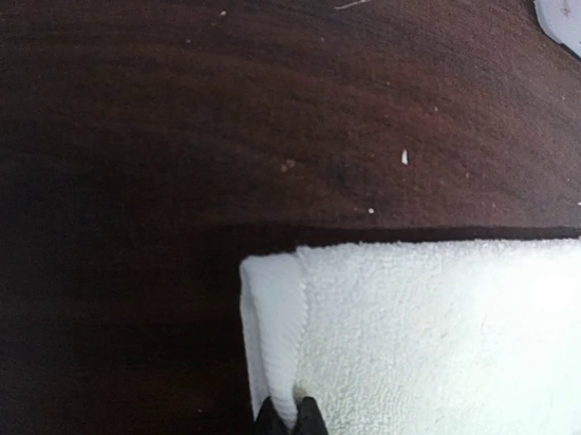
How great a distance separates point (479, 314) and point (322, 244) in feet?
0.21

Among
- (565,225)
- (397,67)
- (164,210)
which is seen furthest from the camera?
(565,225)

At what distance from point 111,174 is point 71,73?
0.03 meters

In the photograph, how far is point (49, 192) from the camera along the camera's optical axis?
0.256 ft

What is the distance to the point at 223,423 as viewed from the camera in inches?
3.56

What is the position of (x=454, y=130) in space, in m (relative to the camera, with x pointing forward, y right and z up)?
(0.116, 0.059, 0.032)

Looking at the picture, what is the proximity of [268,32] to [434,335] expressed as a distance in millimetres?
108

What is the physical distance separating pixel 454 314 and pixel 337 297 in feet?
0.15

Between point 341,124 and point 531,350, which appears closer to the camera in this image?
point 341,124

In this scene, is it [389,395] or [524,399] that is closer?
[389,395]

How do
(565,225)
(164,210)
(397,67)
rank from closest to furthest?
(164,210), (397,67), (565,225)

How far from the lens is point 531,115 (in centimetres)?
13.2

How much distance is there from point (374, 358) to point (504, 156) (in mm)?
94

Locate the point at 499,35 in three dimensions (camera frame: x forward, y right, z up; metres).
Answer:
(0.128, 0.094, 0.083)

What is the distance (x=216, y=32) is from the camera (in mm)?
92

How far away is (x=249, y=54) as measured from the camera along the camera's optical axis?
95 millimetres

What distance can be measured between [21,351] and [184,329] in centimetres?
4.9

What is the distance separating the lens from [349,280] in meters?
0.10

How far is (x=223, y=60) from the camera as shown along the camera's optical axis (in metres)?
0.09

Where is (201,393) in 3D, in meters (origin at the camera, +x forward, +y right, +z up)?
(0.089, -0.025, -0.049)

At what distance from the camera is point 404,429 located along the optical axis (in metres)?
0.10

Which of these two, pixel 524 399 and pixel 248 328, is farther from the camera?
pixel 524 399

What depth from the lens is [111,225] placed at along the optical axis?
83mm
